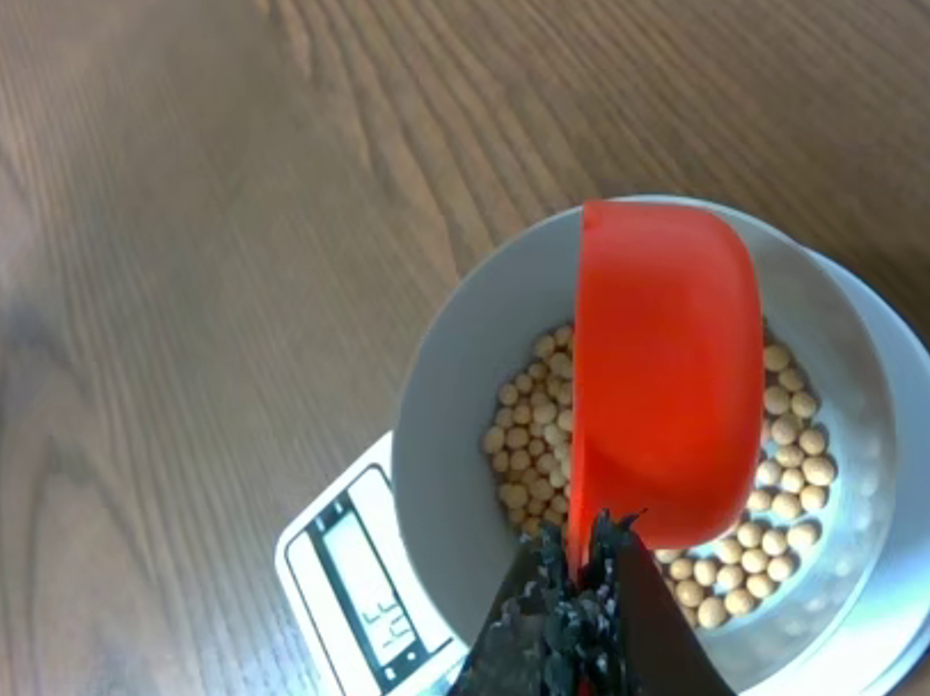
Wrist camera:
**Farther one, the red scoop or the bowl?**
the bowl

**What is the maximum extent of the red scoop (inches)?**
2.3in

